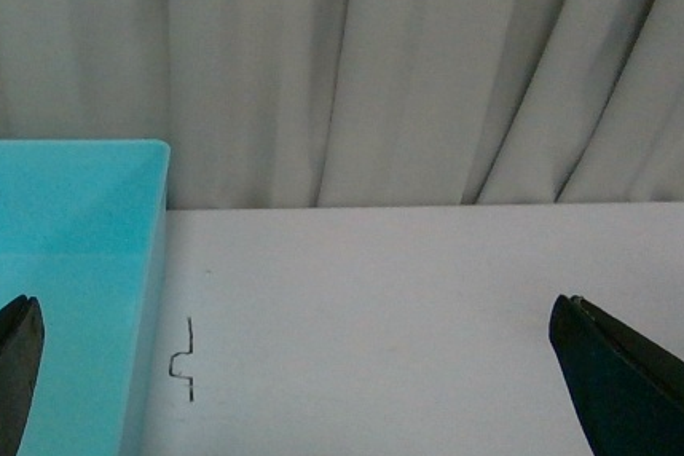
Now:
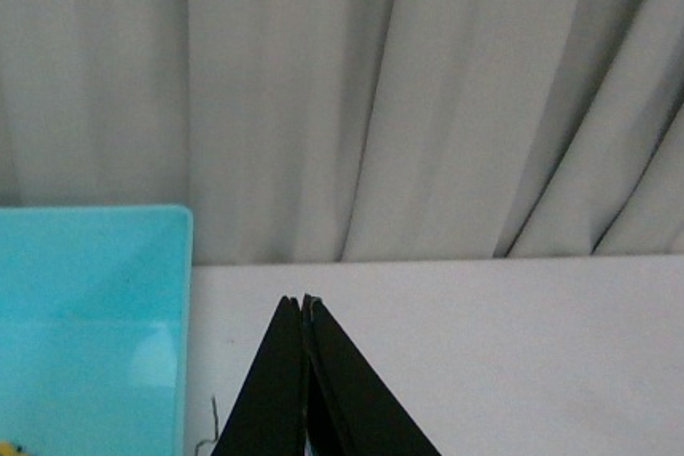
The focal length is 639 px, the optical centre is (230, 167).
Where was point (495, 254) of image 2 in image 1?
[462, 201]
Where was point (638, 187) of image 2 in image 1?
[594, 138]
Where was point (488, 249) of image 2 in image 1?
[456, 196]
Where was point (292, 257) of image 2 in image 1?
[269, 201]
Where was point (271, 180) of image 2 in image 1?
[247, 124]
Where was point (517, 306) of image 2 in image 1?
[479, 249]
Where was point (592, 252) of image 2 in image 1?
[555, 199]
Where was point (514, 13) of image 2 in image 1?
out of view
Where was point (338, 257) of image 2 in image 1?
[314, 202]
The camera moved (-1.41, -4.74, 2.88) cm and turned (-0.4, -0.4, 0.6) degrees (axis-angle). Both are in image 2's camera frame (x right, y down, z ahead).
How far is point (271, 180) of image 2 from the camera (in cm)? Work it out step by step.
Same point in image 1: (247, 124)
Lens distortion: small
Without the rotation = (247, 124) rotated by (0.4, 0.4, -0.6) degrees = (251, 119)
Disparity in y = 119 - 180 = -61 px
Pixels from centre = 119 - 167 = -48 px
Depth = (focal length * move down - pixels from centre * move ahead) / disparity = (639 * (-4.74) - (-48) * 2.88) / (-61) = (-3028.86 - (-138.24)) / (-61) = -2890.62 / (-61) = 47.4 cm
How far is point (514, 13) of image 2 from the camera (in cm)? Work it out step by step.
Same point in image 1: out of view, so can't triangulate
Depth by eye: about 39.4 cm
